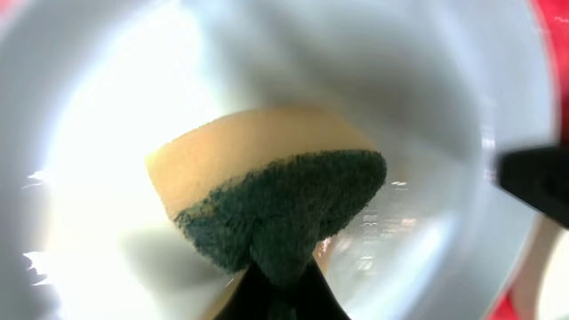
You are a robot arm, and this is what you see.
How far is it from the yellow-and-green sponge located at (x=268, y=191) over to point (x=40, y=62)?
~5.9 cm

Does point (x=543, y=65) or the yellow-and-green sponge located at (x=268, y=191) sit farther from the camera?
Point (x=543, y=65)

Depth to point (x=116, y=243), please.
~8.0 cm

